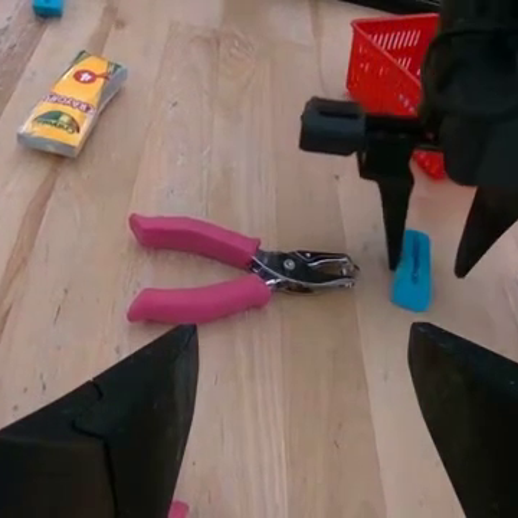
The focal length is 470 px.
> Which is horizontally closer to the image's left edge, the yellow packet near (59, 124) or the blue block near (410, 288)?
The yellow packet.
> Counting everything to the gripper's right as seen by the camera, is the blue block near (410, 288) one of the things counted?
Yes.
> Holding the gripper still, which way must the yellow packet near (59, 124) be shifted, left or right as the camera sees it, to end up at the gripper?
Right.
